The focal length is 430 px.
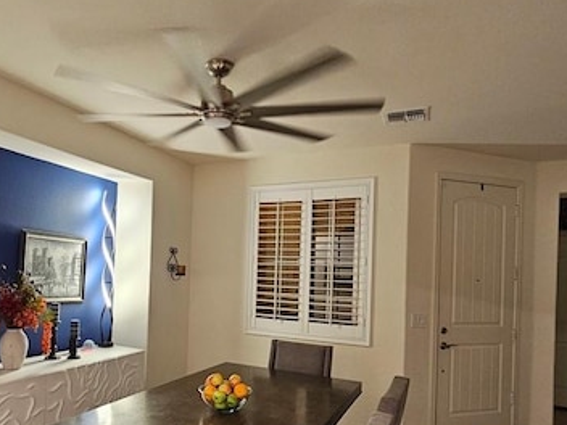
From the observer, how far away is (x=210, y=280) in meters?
4.50

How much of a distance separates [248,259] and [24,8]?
2.97 metres

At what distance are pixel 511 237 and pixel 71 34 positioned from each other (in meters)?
4.06

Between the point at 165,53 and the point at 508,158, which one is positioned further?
the point at 508,158

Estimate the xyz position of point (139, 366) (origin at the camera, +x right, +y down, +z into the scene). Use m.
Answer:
(-1.27, 1.35, 3.47)

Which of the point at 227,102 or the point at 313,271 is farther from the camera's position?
the point at 313,271

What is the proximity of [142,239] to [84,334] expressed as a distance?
1040mm

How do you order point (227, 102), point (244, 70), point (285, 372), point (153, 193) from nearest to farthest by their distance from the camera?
1. point (227, 102)
2. point (244, 70)
3. point (285, 372)
4. point (153, 193)

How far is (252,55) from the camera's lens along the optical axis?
2341mm

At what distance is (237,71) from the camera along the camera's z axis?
251 cm

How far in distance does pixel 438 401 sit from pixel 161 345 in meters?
2.60

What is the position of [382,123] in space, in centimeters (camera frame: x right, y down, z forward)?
(71, -65, 351)

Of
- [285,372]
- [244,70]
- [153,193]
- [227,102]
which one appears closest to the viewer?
[227,102]

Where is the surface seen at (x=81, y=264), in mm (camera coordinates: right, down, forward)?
(-1822, 470, 3563)

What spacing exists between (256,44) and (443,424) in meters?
3.52

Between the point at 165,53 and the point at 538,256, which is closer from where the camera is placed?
the point at 165,53

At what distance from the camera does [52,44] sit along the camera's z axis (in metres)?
2.17

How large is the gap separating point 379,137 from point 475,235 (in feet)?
4.34

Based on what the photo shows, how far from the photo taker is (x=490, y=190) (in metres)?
4.37

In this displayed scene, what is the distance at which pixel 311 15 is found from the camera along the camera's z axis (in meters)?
2.05

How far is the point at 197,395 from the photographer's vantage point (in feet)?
7.48

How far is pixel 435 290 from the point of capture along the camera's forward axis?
13.1 feet

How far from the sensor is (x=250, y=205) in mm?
4449
